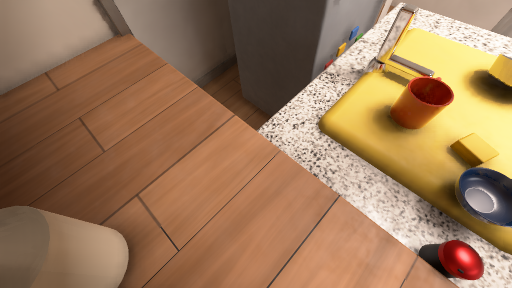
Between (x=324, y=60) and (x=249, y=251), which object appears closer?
(x=249, y=251)

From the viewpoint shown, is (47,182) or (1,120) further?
(1,120)

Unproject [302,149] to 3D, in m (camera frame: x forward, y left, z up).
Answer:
(0.486, -0.106, -0.013)

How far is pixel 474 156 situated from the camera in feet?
1.31

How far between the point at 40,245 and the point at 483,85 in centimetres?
85.6

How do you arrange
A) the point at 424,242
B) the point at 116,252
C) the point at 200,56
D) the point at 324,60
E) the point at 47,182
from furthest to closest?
the point at 200,56 > the point at 324,60 > the point at 47,182 > the point at 424,242 > the point at 116,252

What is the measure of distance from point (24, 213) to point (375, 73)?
0.70 meters

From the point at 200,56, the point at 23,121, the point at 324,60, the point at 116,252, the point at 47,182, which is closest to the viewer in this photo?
the point at 116,252

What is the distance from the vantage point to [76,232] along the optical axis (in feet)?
0.86

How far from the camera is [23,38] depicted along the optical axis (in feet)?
1.80

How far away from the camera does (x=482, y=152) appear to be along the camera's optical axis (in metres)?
0.40

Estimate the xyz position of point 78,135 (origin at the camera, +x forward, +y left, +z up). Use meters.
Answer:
(0.492, 0.409, 0.020)

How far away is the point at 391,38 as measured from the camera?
488mm

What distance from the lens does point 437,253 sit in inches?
13.19

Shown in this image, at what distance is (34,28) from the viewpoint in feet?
1.81

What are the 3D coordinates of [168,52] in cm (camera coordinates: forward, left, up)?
(143.7, 58.9, 61.6)

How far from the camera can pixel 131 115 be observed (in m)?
0.51

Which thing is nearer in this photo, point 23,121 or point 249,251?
point 249,251

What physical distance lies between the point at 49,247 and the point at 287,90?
1182 mm

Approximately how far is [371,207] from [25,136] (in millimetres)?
780

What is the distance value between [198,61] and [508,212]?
1741 mm

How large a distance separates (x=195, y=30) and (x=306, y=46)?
91.7 cm

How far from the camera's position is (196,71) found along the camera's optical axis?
1704 millimetres
